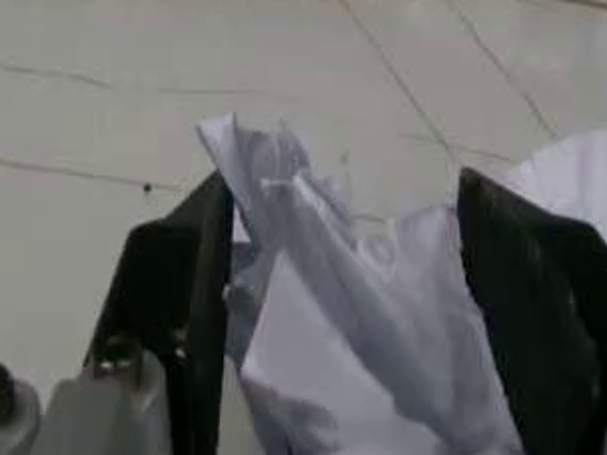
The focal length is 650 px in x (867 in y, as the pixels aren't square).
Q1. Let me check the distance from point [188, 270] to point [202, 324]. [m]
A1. About 0.008 meters

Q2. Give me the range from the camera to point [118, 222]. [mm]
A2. About 183 millimeters

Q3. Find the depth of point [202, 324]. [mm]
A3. About 99 millimeters

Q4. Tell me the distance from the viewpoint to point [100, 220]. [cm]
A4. About 18.3 centimeters

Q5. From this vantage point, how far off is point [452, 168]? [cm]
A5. About 20.1 centimeters

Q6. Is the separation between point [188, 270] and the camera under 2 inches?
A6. No

